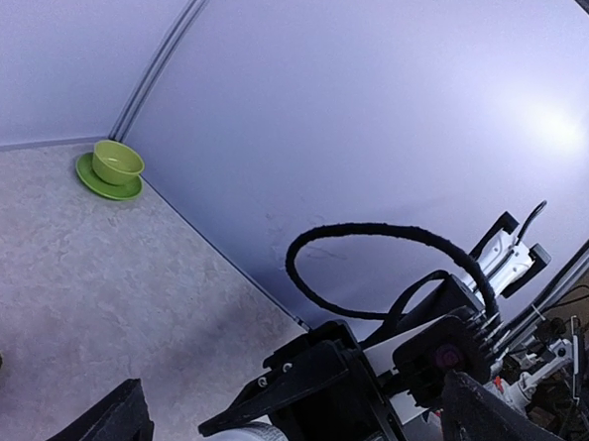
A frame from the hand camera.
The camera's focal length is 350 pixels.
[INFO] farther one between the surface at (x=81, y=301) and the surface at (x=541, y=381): The surface at (x=541, y=381).
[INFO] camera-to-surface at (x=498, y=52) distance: 22 in.
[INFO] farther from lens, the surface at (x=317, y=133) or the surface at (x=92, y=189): The surface at (x=317, y=133).
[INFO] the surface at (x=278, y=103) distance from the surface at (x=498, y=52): 18 in.
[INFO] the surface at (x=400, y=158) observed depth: 26 in.
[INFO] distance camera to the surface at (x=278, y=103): 28 in.
